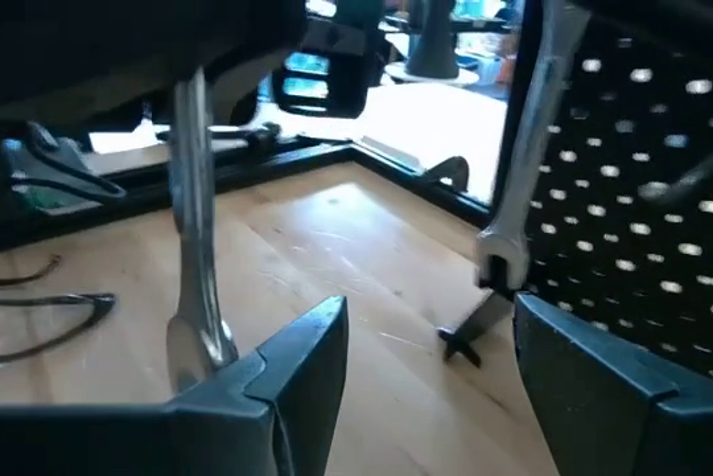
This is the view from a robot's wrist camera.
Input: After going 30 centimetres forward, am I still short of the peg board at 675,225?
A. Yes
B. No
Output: B.
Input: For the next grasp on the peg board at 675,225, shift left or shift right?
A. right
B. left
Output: A.
